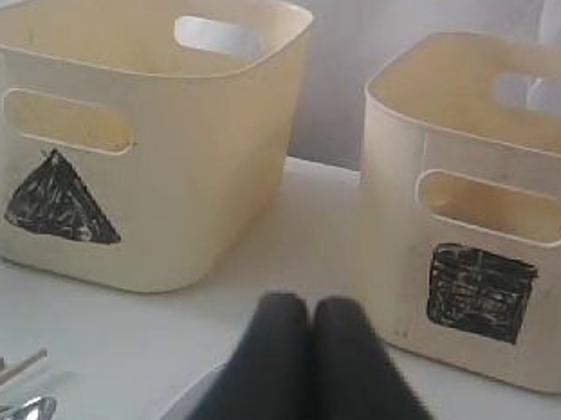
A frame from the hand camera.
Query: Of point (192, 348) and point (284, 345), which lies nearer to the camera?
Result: point (284, 345)
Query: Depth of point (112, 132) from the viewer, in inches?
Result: 20.7 inches
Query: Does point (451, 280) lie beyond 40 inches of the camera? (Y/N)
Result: N
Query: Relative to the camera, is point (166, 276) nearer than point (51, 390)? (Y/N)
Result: N
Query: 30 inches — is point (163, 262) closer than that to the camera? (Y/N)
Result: Y
